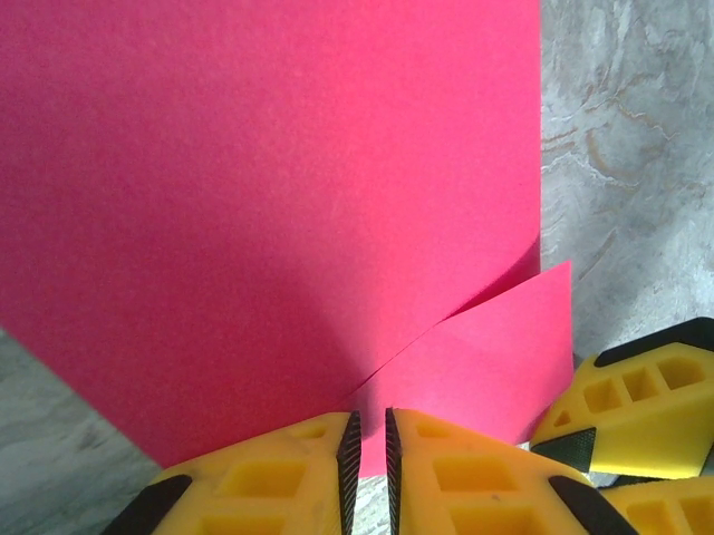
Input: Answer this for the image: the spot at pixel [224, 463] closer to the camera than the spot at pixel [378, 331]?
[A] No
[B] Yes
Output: [B]
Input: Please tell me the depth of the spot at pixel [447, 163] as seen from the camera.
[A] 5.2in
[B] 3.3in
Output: [B]
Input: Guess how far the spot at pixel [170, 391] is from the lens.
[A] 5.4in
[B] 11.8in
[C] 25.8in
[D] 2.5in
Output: [D]
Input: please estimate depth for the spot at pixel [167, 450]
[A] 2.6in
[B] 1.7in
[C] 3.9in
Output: [A]
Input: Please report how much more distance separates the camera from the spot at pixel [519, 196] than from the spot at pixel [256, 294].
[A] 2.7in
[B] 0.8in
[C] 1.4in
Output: [C]
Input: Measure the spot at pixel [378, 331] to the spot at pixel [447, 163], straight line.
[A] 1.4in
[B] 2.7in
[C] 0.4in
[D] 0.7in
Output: [A]
